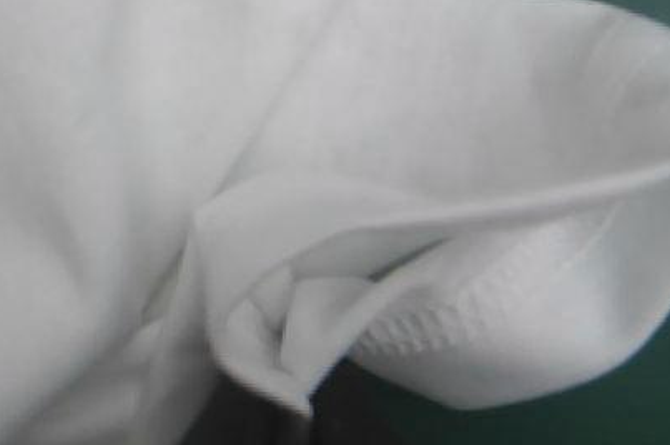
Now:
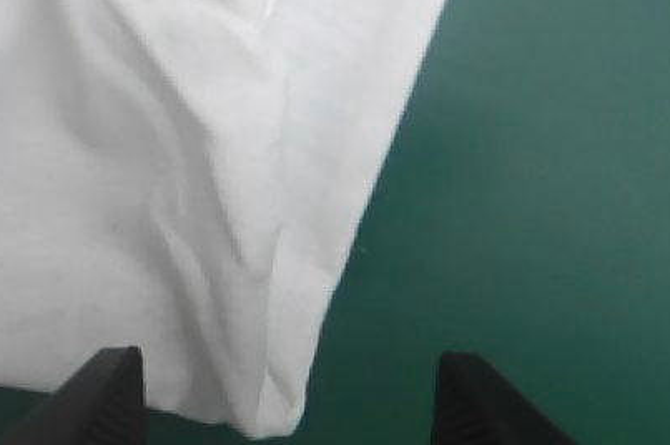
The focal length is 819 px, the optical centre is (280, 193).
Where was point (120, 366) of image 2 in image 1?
on the gripper
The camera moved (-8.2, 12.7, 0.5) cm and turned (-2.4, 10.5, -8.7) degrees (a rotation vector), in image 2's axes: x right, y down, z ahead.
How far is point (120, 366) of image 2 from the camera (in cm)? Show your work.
In image 1: it moves with the camera, so can't triangulate
Depth by eye ≈ 11.0 cm
